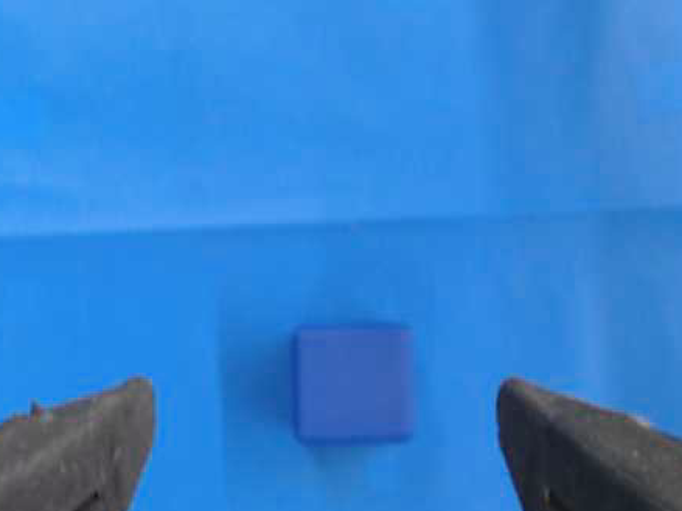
Judging by the image, how wide do you think the blue block near (353,384) is in cm?
Approx. 4.1cm
Depth reading at the blue block near (353,384) in cm?
Approx. 33.5cm
